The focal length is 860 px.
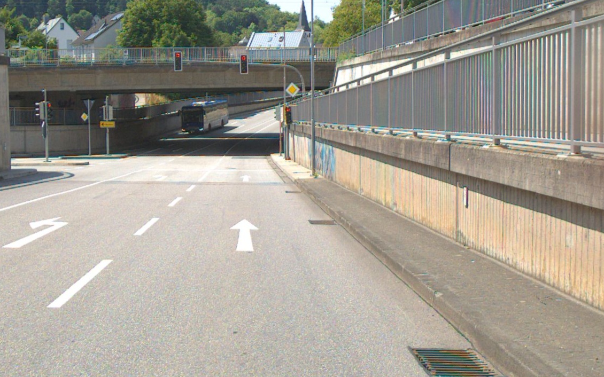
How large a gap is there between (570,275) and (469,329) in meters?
1.41

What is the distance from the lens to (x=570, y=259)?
25.7 ft

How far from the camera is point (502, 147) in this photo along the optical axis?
9867 mm

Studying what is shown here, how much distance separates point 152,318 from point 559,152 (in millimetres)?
3961

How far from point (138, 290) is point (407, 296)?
8.82ft

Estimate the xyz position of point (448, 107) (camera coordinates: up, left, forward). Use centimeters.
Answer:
(112, -212, 1255)

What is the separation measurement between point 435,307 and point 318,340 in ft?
5.76

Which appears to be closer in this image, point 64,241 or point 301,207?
point 64,241

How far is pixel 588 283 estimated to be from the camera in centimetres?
745

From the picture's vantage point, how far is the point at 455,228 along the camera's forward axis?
39.6ft

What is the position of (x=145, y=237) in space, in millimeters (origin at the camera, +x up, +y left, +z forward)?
(-724, 2427, 13347)

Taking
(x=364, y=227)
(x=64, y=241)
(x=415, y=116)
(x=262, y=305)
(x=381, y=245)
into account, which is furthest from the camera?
(x=415, y=116)

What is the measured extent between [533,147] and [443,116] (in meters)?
3.11

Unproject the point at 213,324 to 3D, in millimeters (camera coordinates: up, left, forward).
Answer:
(-1061, 726, 7077)

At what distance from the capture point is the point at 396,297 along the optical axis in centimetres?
849

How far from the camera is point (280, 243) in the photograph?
12813 mm

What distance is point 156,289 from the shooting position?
28.6 feet

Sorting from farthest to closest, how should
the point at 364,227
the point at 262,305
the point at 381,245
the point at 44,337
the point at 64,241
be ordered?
the point at 364,227
the point at 64,241
the point at 381,245
the point at 262,305
the point at 44,337

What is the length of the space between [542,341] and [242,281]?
3.87 meters

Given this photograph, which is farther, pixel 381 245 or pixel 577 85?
pixel 381 245

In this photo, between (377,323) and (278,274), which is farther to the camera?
(278,274)

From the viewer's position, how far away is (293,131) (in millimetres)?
49919

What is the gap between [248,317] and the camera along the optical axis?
24.3 feet
